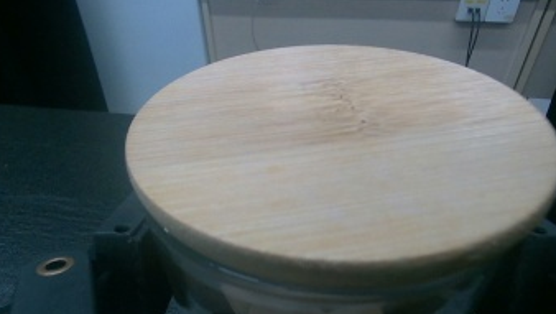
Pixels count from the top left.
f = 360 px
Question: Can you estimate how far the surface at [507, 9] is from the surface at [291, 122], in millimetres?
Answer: 1404 millimetres

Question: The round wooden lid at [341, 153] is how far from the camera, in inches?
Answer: 2.5 inches

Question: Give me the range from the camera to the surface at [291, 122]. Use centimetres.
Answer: 7.2 centimetres

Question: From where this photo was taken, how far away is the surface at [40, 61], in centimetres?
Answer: 138.0 centimetres

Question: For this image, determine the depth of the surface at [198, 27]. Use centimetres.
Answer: 141.8 centimetres

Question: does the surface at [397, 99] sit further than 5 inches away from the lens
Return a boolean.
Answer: false

